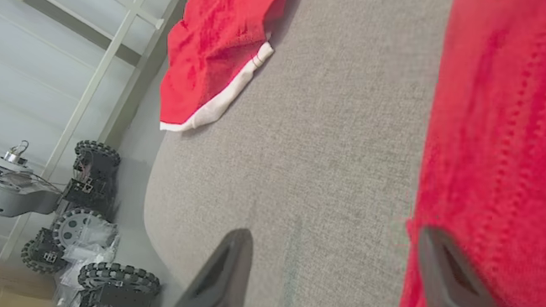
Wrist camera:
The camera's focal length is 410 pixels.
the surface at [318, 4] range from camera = 27.0cm
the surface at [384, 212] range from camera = 14.5cm
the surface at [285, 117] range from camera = 24.3cm
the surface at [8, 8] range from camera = 159.1cm
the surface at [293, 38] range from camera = 27.9cm
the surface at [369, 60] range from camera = 19.7cm
